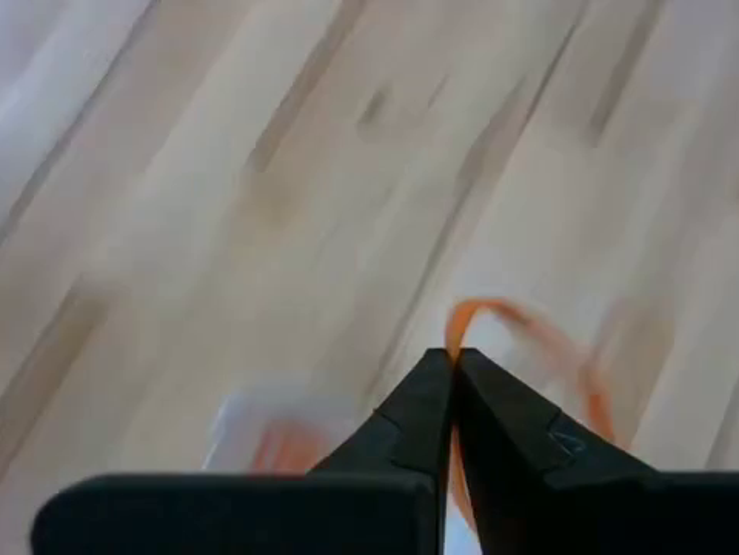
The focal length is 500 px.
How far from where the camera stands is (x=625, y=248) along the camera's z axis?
0.916 feet

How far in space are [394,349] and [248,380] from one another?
79mm

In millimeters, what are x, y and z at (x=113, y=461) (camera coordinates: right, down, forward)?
(-130, 94, 261)

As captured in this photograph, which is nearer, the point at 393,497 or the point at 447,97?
the point at 393,497

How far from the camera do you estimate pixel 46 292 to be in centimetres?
27.3

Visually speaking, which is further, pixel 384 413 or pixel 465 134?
pixel 465 134

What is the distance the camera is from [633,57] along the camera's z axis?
0.978ft

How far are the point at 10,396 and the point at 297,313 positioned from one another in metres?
0.150

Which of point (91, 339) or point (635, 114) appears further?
point (635, 114)

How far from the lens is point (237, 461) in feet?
0.852

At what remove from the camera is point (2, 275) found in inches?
10.81

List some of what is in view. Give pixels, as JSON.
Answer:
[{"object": "orange rubber band", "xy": [530, 329]}]

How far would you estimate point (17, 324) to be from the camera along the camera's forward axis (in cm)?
27.1

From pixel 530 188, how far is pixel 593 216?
0.041 m

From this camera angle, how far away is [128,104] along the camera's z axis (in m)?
0.290

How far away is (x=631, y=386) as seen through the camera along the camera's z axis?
267 millimetres

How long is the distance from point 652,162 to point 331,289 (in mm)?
205

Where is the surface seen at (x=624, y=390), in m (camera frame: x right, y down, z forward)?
(0.143, 0.063, 0.267)
